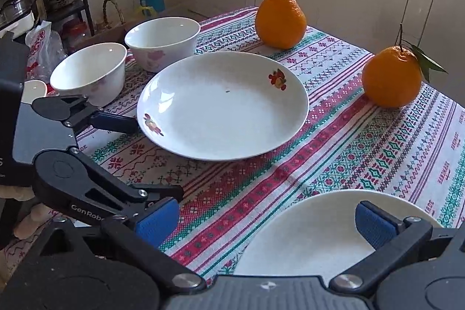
Judging by the image, how wide do you think the plate at (215, 105) is (centimetres)? Reply in plain English.
Answer:
Probably around 18 centimetres.
